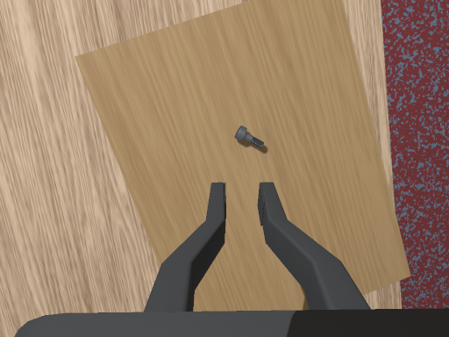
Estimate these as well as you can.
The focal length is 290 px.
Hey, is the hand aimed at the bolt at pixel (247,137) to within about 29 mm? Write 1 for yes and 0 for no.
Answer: 0
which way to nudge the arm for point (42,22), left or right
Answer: Left.
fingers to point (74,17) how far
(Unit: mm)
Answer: 254 mm.
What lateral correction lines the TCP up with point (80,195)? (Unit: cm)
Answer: Left 16.0 cm.
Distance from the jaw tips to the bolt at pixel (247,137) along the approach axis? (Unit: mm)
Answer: 145 mm.
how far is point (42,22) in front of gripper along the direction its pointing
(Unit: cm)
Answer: 18.8 cm.
